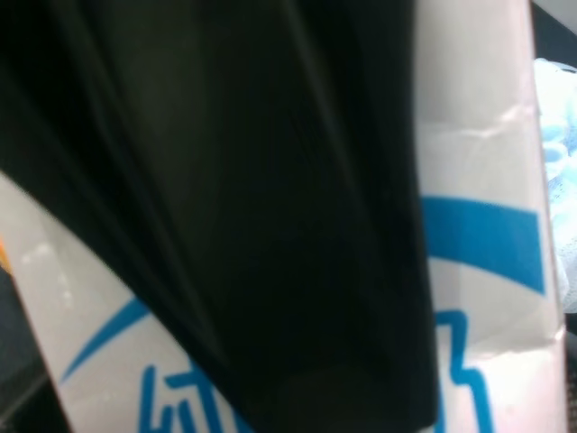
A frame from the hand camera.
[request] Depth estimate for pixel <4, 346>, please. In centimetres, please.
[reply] Looks like 29.1 centimetres.
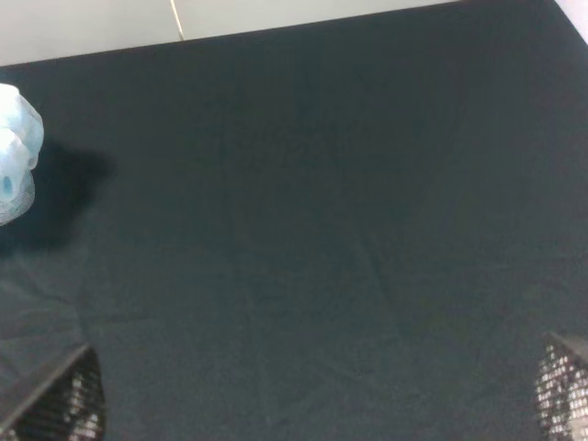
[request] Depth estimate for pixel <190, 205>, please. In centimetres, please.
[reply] Looks like 50.3 centimetres.
